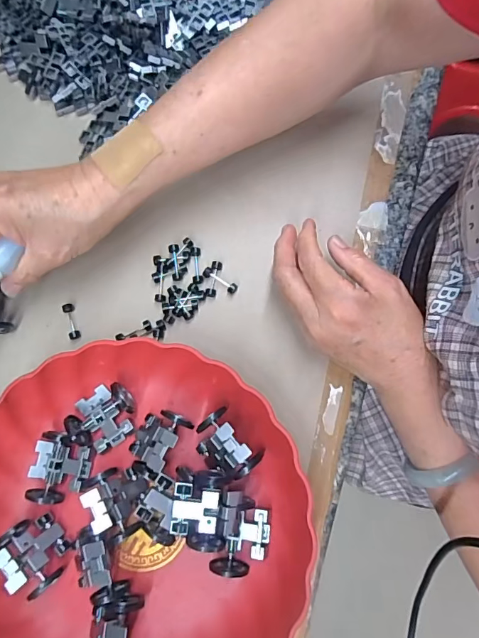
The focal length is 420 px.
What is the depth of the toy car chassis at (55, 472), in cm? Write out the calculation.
Edge pixels: (54, 432), (54, 504)
Physical size ≈ 5.4 cm
Size in the image = 504 − 432 = 72 px
Depth = focal length × physical size / size in the image = 420 × 5.4 / 72 = 31.5 cm
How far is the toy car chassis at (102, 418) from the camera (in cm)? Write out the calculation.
Edge pixels: (103, 384), (103, 454)
Physical size ≈ 5.4 cm
Size in the image = 454 − 384 = 70 px
Depth = focal length × physical size / size in the image = 420 × 5.4 / 70 = 32.4 cm
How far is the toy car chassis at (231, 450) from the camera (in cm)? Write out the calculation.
Edge pixels: (203, 420), (248, 473)
Physical size ≈ 5.0 cm
Size in the image = √((248 − 203)² + (473 − 420)²) = 70 px
Depth = focal length × physical size / size in the image = 420 × 5.0 / 70 = 30.0 cm
